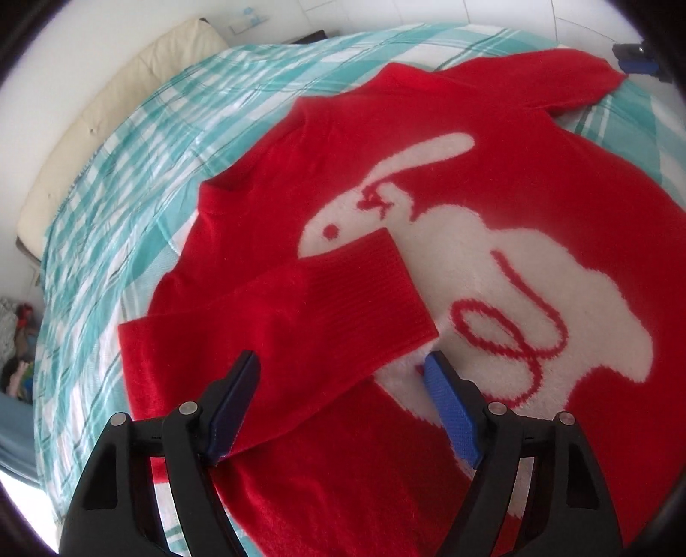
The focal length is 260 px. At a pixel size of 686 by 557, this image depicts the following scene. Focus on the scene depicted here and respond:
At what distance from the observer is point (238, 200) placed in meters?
0.20

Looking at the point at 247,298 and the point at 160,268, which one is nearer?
the point at 247,298

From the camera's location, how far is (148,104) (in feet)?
2.43

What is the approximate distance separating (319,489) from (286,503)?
2.1cm

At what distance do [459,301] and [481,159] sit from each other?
0.10 m

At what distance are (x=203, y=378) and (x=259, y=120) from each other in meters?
0.33

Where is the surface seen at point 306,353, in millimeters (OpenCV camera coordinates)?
(-16, 33, 122)

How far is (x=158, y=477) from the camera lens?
0.367ft

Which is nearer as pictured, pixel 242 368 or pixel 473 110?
pixel 242 368

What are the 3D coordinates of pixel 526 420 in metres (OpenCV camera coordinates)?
(0.060, 0.044, 0.061)

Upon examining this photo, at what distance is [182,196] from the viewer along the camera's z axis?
10.40 inches

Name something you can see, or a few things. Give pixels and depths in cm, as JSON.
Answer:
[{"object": "white rabbit", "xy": [494, 266], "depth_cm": 11.1}, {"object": "red sweater", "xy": [494, 241], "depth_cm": 11.6}]

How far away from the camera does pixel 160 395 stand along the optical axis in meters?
0.12

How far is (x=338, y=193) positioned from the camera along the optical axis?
0.17 meters

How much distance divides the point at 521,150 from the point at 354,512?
0.22 meters

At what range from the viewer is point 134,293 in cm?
22.5

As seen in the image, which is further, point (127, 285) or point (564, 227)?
point (127, 285)

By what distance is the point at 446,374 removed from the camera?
8.7 centimetres
